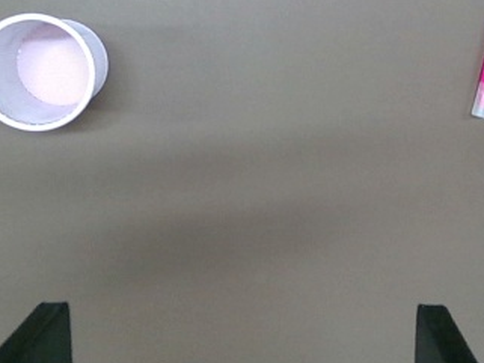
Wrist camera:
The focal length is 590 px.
Prompt: how far left right up down to get on the pale pink cup at (36, 71)
(Unit: metres)
Response: Left: 0.209 m; up: 0.053 m

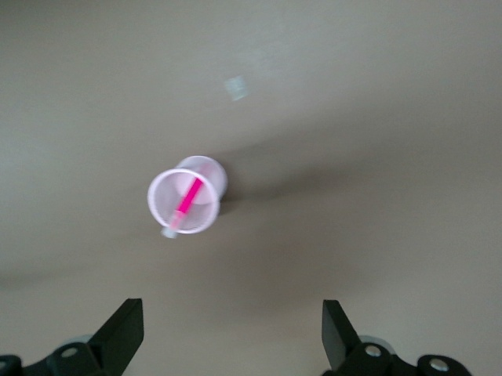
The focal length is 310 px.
Prompt: how far left right up down to get on the pink cup at (182, 193)
(Unit: metres)
Response: Left: 0.103 m; up: 0.030 m

